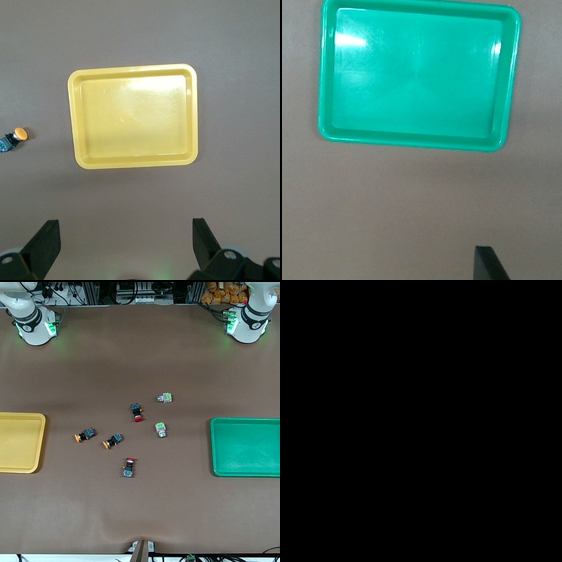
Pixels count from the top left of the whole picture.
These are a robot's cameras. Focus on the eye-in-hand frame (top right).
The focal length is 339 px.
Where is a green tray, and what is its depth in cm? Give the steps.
Location: (419, 73)
Endpoints: (320, 65), (513, 79)
Apparent size = sqrt((513 - 320)**2 + (79 - 65)**2) = 194 px
Actual size ~ 33.4 cm
Distance = focal length * actual size / apparent size = 339 * 33.4 / 194 = 58.4 cm
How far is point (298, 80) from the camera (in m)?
0.605
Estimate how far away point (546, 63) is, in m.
0.610
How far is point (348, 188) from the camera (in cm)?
64.6
